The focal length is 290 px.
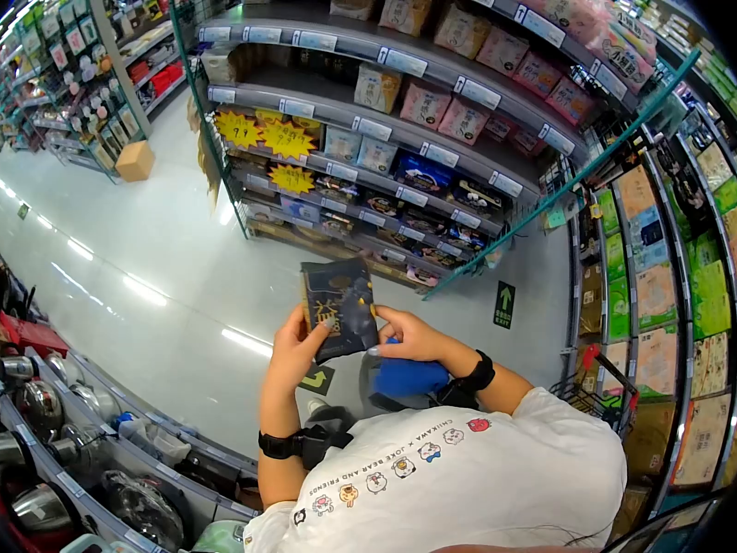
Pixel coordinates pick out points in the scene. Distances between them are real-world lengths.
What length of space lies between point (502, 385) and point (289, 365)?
307 mm

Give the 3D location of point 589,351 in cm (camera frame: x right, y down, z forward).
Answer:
(65.2, 21.7, 62.4)

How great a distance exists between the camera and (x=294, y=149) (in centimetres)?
74.7

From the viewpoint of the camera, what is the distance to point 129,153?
129.7cm

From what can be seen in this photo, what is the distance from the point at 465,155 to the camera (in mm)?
620

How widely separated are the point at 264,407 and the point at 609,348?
162.1cm

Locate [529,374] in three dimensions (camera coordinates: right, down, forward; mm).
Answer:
(1176, 707, 1736)

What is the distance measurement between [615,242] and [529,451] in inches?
79.23

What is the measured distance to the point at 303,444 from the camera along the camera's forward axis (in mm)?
325

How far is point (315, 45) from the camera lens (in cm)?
41.5

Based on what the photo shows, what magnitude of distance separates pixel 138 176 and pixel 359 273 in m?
2.117

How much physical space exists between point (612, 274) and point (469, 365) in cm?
168.5

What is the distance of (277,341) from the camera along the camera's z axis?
0.343m

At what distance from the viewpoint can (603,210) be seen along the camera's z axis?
1.500m

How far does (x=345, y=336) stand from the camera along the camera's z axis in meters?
0.367

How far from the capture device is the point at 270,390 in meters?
0.321

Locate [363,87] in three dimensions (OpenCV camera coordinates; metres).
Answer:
(-0.004, -0.429, 0.541)
